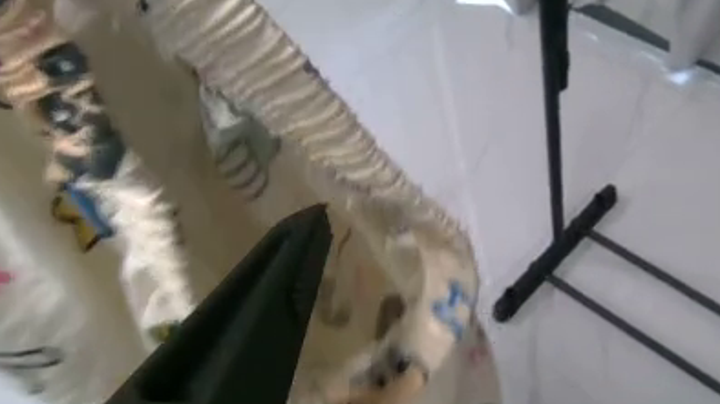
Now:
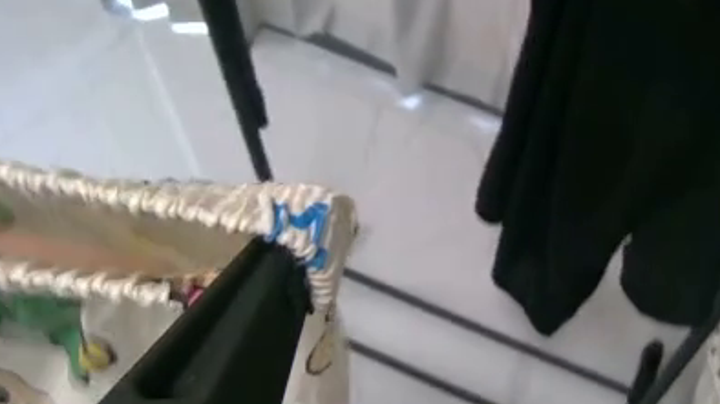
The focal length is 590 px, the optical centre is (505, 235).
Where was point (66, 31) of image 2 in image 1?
[376, 2]
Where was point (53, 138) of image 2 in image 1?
[362, 93]
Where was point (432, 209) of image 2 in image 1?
[694, 190]
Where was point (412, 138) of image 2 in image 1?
[678, 115]
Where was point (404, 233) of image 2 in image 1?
[664, 211]
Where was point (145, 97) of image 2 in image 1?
[434, 61]
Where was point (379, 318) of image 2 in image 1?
[632, 292]
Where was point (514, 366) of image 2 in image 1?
out of view
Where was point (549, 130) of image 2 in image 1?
out of view
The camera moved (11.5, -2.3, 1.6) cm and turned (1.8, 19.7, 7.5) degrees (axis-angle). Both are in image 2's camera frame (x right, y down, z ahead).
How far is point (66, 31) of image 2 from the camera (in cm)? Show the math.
Match in image 1: (376, 2)
Lens distortion: too large to triangulate
Depth ≈ 162.8 cm
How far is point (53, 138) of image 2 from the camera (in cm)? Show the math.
Match in image 1: (362, 93)
Lens distortion: too large to triangulate
Depth ≈ 140.6 cm
